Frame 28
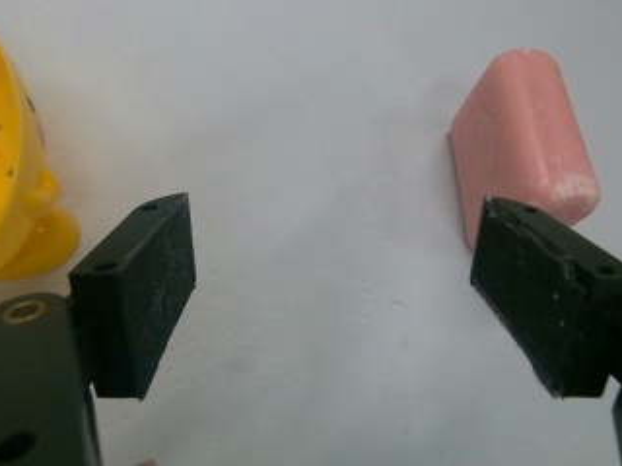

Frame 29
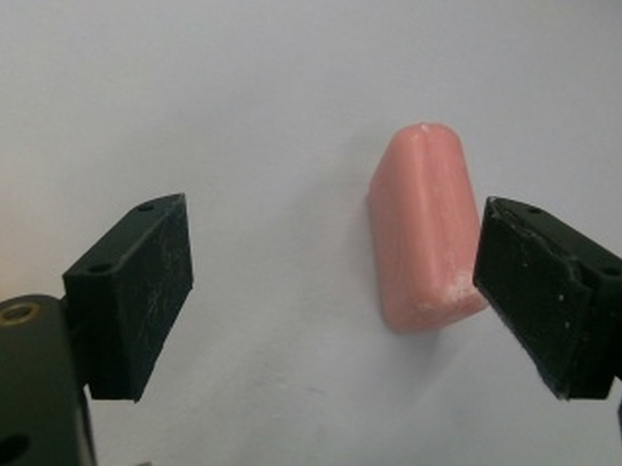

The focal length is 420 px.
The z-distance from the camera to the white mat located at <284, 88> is 23.5cm.
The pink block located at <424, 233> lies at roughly 15.1cm from the camera.
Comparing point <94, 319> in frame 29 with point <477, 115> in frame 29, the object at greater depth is point <477, 115> in frame 29.
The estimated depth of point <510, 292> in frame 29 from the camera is 9.3cm.
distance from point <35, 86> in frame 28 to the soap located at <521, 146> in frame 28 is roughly 22.0cm
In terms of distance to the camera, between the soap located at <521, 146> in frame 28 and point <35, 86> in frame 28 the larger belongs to point <35, 86> in frame 28.
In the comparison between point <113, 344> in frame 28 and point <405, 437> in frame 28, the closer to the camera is point <113, 344> in frame 28.
